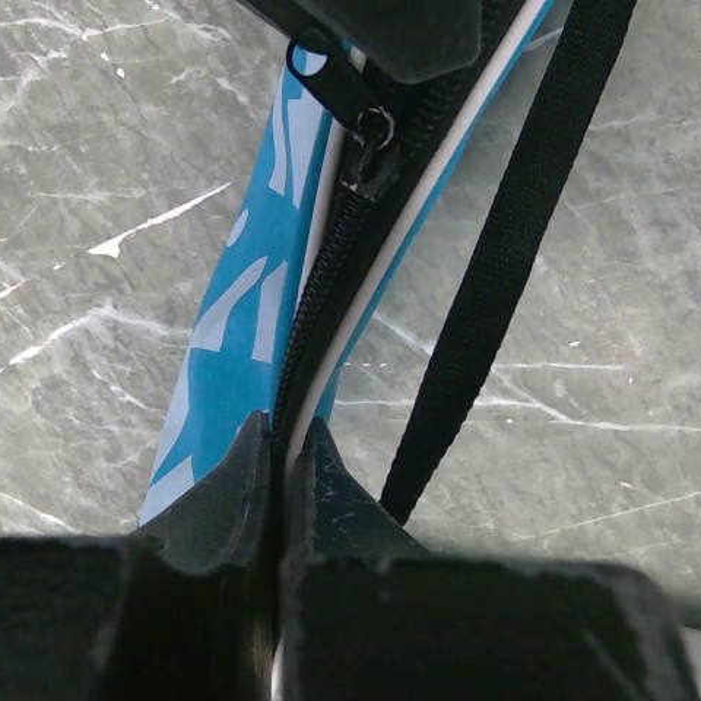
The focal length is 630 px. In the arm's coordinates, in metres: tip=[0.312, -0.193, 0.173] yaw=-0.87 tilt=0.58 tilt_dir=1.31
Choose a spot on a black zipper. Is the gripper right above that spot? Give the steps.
Black zipper: pixel (393, 116)
Going straight down, the gripper lands at: (437, 257)
Gap right in the image ≈ 0.023 m (measured in the arm's xy plane; from this camera angle, the point appears left of the landing spot)
Gap up in the image ≈ 0.071 m
Image right, in the arm's axes = (cos(yaw), sin(yaw)) = (cos(-0.87), sin(-0.87)) = (0.645, -0.764)
Image up, in the arm's axes = (-sin(yaw), cos(yaw)) = (0.764, 0.645)
Move = gap right · image right + gap up · image up = 0.023 · (0.645, -0.764) + 0.071 · (0.764, 0.645) = (0.069, 0.028) m
Goal = tip + move = (0.312, -0.193) + (0.069, 0.028) = (0.381, -0.165) m
Distance to move = √(0.069² + 0.028²) = 0.074 m
Lined up (within 0.02 m)? 0.074 ≥ 0.02, so no
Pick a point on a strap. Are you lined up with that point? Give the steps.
Strap: pixel (595, 28)
Going straight down, the gripper lands at: (437, 257)
Gap right in the image ≈ 0.052 m
Gap up in the image ≈ 0.093 m
Image right, in the arm's axes = (cos(yaw), sin(yaw)) = (cos(-0.87), sin(-0.87)) = (0.645, -0.764)
Image up, in the arm's axes = (-sin(yaw), cos(yaw)) = (0.764, 0.645)
Move = gap right · image right + gap up · image up = 0.052 · (0.645, -0.764) + 0.093 · (0.764, 0.645) = (0.105, 0.020) m
Goal = tip + move = (0.312, -0.193) + (0.105, 0.020) = (0.417, -0.173) m
Distance to move = √(0.105² + 0.020²) = 0.107 m
Lined up (within 0.02 m)? 0.107 ≥ 0.02, so no
